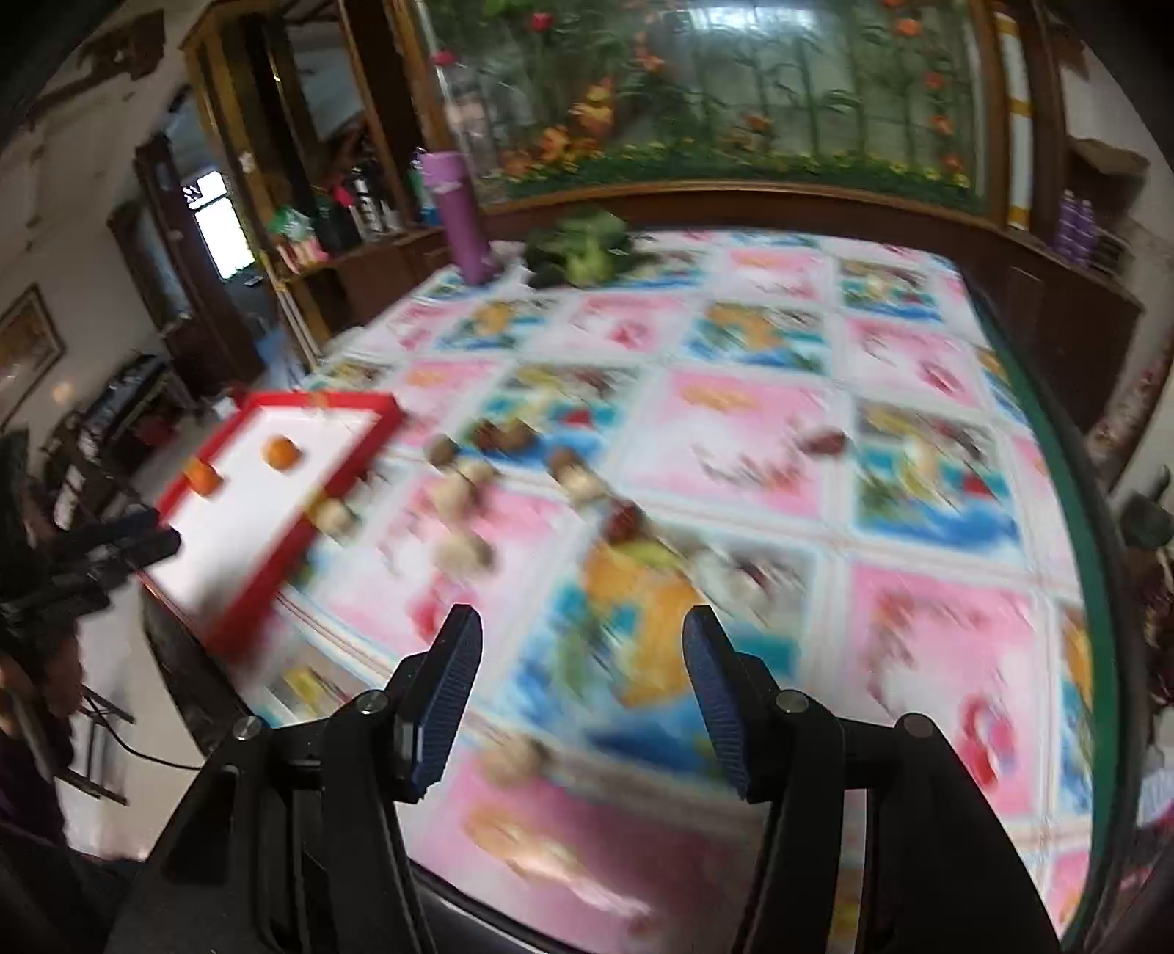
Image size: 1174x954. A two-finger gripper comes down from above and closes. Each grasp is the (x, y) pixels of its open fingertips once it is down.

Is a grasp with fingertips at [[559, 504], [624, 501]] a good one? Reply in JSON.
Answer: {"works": true}

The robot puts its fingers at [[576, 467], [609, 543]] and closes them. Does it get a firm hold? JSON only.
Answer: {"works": false, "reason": "blocked"}

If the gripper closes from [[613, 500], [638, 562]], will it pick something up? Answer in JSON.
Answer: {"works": false, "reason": "blocked"}

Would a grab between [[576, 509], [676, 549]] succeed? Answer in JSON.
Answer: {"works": false, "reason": "blocked"}

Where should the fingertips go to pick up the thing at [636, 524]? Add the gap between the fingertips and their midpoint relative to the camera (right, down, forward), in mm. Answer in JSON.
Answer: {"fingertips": [[584, 566], [664, 496]], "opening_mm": 61, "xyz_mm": [24, 18, 238]}

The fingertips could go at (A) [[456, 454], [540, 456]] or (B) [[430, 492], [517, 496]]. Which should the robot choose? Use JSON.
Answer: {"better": "B", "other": "misses"}

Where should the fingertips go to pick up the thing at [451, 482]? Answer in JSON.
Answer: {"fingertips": [[427, 495], [513, 506]]}

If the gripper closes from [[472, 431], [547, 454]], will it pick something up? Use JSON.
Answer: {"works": true}

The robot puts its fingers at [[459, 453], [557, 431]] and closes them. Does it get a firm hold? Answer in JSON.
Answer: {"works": false, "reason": "blocked"}

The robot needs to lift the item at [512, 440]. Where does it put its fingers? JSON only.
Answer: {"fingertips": [[461, 439], [557, 448]]}

